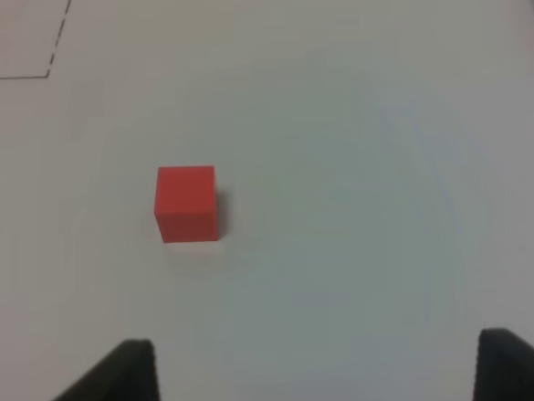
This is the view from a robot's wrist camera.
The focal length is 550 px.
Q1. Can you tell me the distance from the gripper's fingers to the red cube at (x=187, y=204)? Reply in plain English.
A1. That's about 27.5 centimetres.

